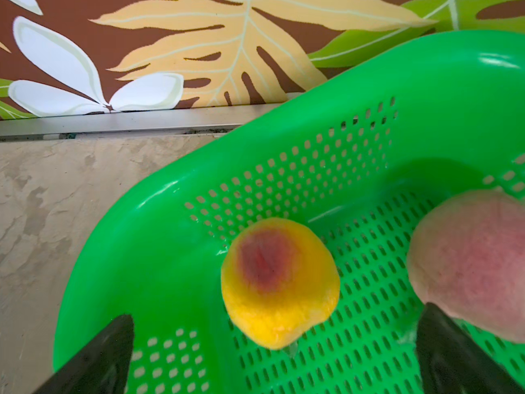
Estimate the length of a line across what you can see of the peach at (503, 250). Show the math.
Real size: about 5.9 cm
Edge pixels: (473, 323), (523, 205)
Size in the image = sqrt((523 - 473)^2 + (323 - 205)^2) = 128 px
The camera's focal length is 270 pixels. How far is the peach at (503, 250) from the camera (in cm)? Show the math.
Distance from the camera = focal length * real size / size in the image = 270 * 5.9 / 128 = 12.4 cm
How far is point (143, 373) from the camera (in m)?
0.141
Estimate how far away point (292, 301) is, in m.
0.141
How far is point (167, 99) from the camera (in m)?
0.299
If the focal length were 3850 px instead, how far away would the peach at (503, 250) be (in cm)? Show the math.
Distance from the camera = focal length * real size / size in the image = 3850 * 5.9 / 128 = 177.5 cm
